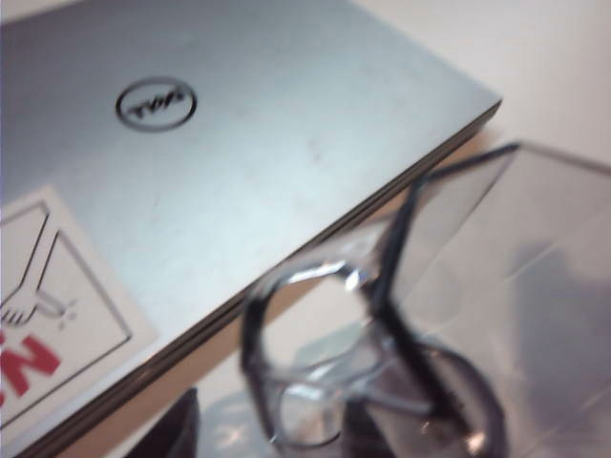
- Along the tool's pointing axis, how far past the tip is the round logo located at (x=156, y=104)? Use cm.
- 16.4 cm
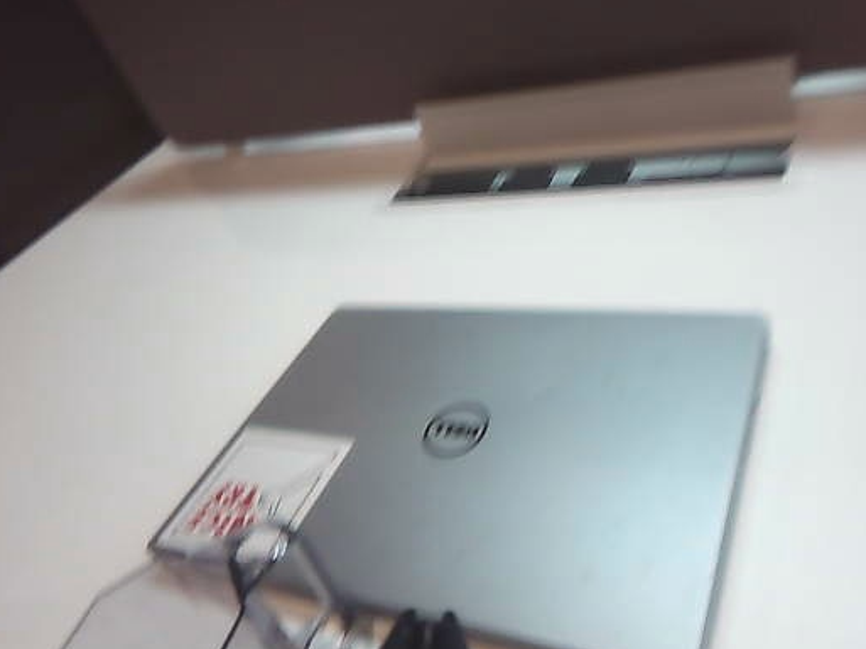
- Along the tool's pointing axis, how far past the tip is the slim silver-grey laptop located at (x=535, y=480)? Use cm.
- 24.4 cm
